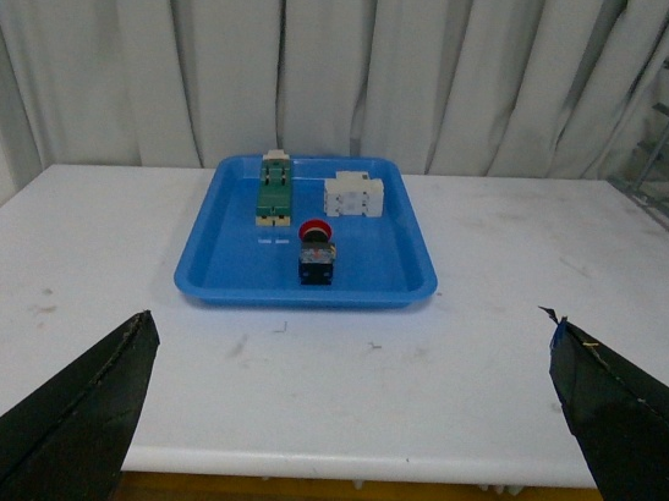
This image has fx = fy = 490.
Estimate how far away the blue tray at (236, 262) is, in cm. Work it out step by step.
Real span: about 25.9 cm
Edge pixels: (192, 229), (421, 234)
Span in the image = sqrt((421 - 192)^2 + (234 - 229)^2) = 229 px
Distance = focal length * real span / span in the image = 490 * 25.9 / 229 = 55.4 cm
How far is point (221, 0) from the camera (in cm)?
60.3
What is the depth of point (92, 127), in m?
0.719
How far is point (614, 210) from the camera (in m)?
0.680
